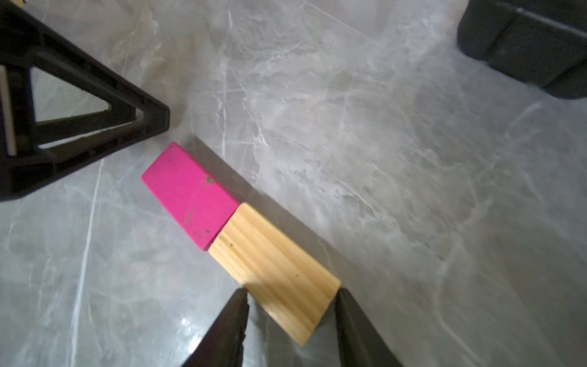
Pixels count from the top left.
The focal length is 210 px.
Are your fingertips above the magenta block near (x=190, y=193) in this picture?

No.

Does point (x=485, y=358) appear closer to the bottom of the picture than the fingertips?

Yes.

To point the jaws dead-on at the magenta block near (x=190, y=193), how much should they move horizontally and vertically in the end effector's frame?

Left: 5.6 cm and up: 3.3 cm.

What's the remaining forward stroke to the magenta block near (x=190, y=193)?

Approx. 3.4 cm.

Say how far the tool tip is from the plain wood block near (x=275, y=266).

Approx. 1.8 cm.

